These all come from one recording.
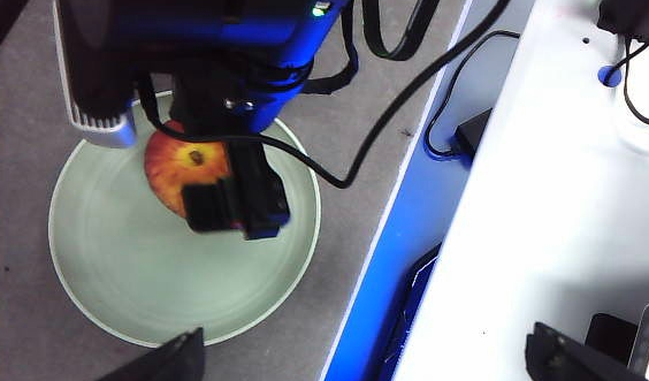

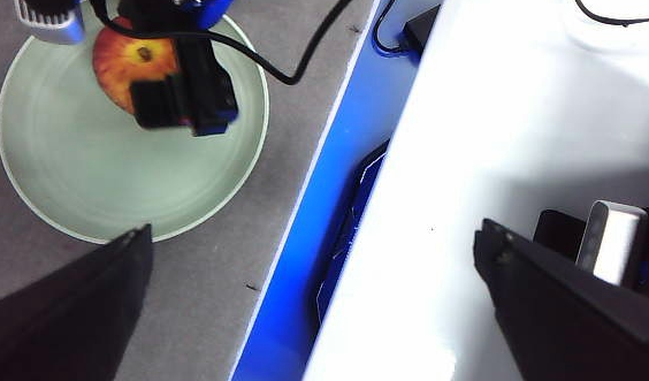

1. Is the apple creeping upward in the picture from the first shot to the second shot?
Yes
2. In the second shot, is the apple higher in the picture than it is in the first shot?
Yes
